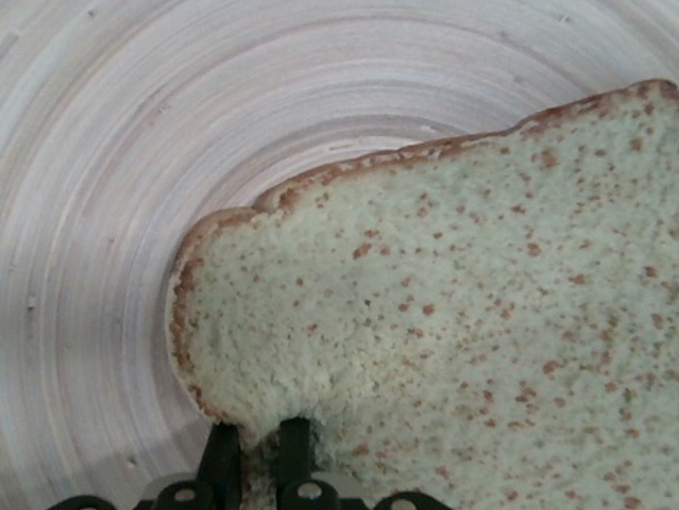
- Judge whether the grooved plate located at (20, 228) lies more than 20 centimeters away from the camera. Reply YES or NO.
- NO.
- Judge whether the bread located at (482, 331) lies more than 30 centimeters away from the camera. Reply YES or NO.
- NO.
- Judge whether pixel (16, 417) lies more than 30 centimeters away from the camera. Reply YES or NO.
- NO.
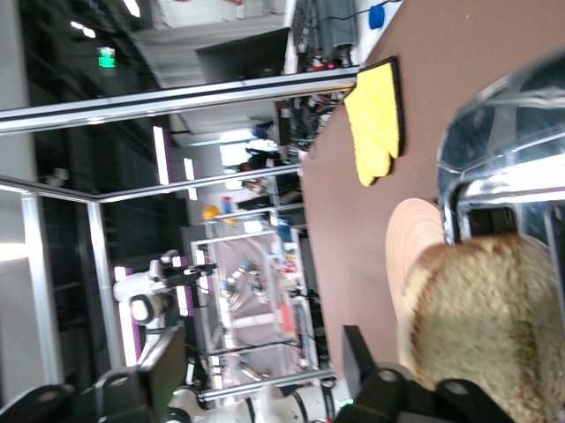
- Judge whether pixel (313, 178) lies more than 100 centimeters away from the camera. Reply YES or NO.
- YES.
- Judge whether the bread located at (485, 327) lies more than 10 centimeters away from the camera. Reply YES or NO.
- YES.
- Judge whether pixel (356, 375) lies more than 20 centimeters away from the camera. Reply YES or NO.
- NO.
